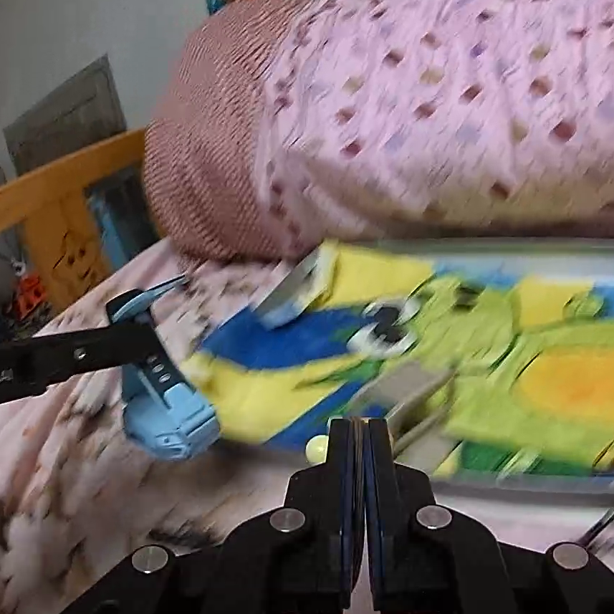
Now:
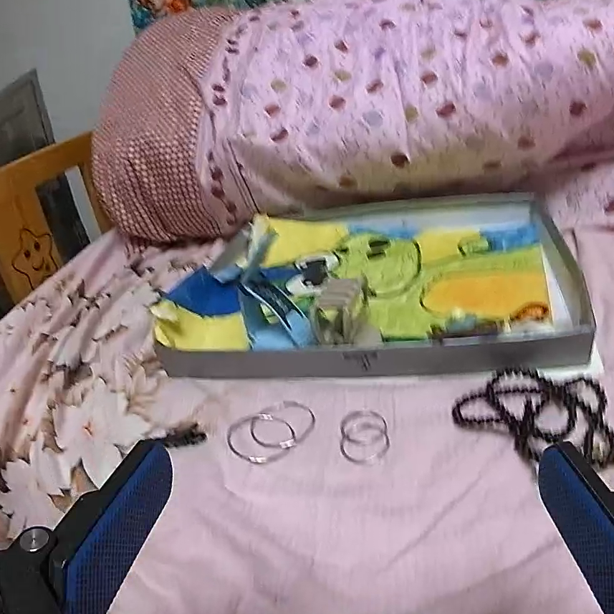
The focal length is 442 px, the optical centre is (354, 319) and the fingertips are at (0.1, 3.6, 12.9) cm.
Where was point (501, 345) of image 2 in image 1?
out of view
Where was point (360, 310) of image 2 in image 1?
[437, 403]
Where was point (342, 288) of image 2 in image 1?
[416, 378]
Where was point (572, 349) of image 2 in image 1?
out of view
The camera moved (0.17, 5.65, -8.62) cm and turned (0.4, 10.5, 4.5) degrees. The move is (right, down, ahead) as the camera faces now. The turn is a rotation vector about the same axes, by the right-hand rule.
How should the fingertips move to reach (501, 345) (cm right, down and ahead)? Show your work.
Same point in image 1: out of view, so can't triangulate
Depth ≈ 27.8 cm
Right of the camera ≈ 9.6 cm
Down from the camera ≈ 1.7 cm
From the fingertips = (right, down, depth) − fingertips = (9.6, 1.7, 27.8) − (0.1, 3.6, 12.9) = (9.5, -1.9, 14.9) cm
If I closed now, would that point be between the fingertips? no
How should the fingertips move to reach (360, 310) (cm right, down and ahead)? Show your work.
Same point in image 1: (437, 403)
Lens distortion: small
Without the rotation = (437, 403) rotated by (-0.4, -10.5, -4.5) degrees = (361, 401)
Shift in y = 401 − 310 = 91 px
Pixels from centre = 401 − 319 = 82 px
Depth = (focal length × move down − pixels from centre × move ahead) ÷ shift = (442 × 5.65 − 82 × (-8.62)) ÷ 91 = (2497.3 − (-706.84)) ÷ 91 = 3204.14 ÷ 91 = 35.2 cm
Right of the camera = (x − centre x) × depth ÷ focal length = (360 − 354) × 35.2 ÷ 442 = 0.5 cm
Down from the camera = (y − centre y) × depth ÷ focal length = (310 − 319) × 35.2 ÷ 442 = -0.7 cm
From the fingertips = (right, down, depth) − fingertips = (0.5, -0.7, 35.2) − (0.1, 3.6, 12.9) = (0.4, -4.3, 22.3) cm
If I closed now, would that point be between the fingertips? no
